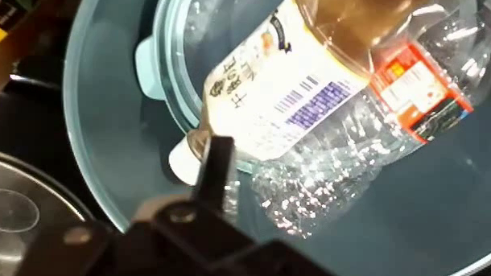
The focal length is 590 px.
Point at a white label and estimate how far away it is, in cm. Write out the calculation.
Location: (276, 87)
Edge pixels: (237, 46), (312, 129)
Size in the image = √((312 - 237)² + (129 - 46)²) = 112 px
Physical size ≈ 6.8 cm
Depth = focal length × physical size / size in the image = 590 × 6.8 / 112 = 35.8 cm
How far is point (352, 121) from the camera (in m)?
0.37
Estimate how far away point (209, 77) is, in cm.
37.4
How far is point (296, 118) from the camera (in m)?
0.35
